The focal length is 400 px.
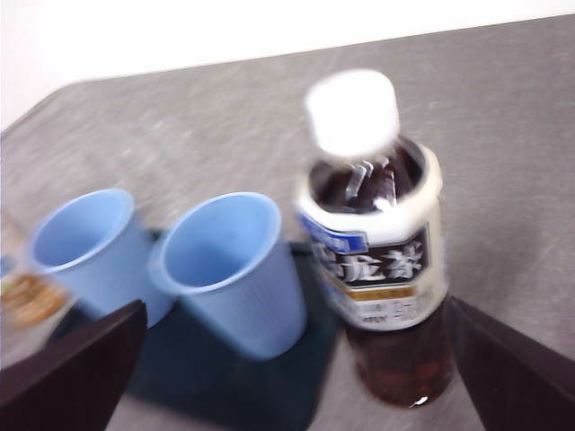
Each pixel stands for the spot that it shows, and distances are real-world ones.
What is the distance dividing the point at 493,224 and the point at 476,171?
0.228ft

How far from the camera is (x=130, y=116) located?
0.687m

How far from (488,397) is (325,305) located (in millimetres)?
225

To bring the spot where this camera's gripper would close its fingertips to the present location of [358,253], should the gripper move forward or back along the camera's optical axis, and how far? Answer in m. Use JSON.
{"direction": "forward", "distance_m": 0.034}

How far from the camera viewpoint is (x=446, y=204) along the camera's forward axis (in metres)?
0.367

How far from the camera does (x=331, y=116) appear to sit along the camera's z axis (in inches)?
5.69

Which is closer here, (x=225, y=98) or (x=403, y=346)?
(x=403, y=346)

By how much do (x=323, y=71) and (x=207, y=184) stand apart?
0.268 m

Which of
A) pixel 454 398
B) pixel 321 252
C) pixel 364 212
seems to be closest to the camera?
pixel 364 212

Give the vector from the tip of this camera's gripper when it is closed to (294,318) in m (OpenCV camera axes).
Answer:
(-0.001, 0.045, 0.166)

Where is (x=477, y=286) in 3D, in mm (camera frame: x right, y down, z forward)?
(135, 54, 302)

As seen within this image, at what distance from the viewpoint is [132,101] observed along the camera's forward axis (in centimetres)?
72.6

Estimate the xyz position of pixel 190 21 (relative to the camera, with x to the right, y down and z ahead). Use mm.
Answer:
(-177, -329, 695)

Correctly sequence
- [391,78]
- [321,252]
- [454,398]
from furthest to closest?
[391,78] > [454,398] > [321,252]

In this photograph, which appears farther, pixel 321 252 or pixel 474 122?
pixel 474 122

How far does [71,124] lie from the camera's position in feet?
2.398

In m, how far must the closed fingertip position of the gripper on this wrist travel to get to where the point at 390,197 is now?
0.054

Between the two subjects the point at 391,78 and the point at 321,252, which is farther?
the point at 391,78

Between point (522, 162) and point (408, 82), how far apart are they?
20.8 cm

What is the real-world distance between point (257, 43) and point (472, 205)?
1.608 ft

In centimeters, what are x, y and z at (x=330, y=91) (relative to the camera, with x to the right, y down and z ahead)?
(1.3, -4.6, 15.1)

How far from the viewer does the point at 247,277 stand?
0.231 metres

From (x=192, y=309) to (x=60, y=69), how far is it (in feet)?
2.422

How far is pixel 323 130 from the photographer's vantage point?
150mm

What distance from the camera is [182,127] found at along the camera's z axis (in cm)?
61.1

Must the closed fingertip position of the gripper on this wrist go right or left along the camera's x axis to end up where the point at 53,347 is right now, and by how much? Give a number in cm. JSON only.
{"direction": "left", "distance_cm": 5.5}

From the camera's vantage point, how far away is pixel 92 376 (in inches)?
3.74
